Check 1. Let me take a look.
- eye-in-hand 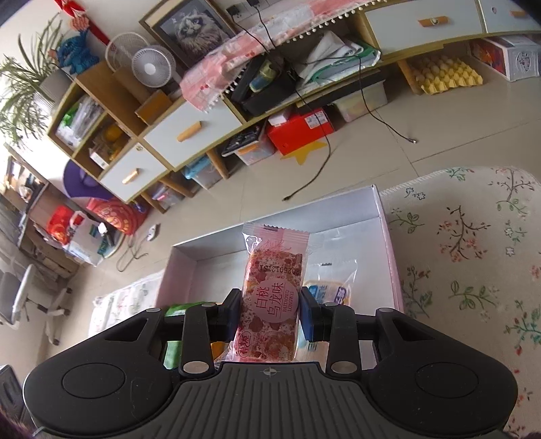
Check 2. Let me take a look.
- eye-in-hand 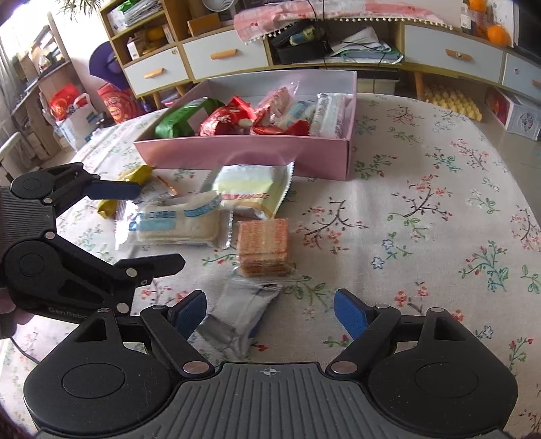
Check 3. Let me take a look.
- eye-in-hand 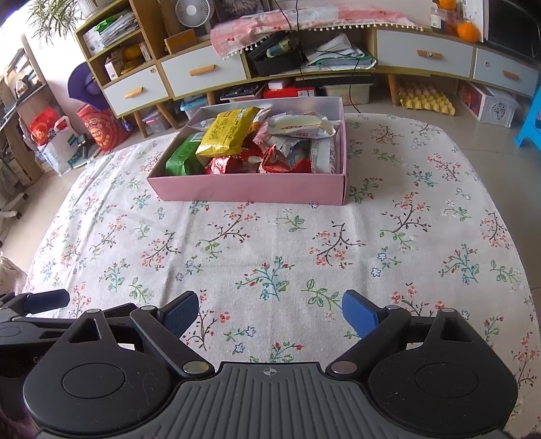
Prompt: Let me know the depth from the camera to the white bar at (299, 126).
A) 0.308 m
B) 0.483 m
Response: A) 0.308 m

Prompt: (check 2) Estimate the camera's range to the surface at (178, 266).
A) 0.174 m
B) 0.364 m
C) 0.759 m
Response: A) 0.174 m

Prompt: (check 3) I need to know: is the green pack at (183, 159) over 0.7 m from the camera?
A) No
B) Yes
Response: A) No

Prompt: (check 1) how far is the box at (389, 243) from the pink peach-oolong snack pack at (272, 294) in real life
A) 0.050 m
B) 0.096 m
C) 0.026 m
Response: B) 0.096 m

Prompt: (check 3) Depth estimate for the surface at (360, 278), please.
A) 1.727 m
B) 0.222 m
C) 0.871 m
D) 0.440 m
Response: B) 0.222 m

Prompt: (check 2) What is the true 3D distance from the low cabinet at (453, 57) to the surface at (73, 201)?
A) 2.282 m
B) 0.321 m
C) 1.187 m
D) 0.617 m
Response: C) 1.187 m

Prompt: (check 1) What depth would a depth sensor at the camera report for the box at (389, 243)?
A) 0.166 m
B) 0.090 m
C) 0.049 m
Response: A) 0.166 m

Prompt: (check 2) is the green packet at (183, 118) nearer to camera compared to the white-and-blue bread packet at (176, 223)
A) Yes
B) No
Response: B) No

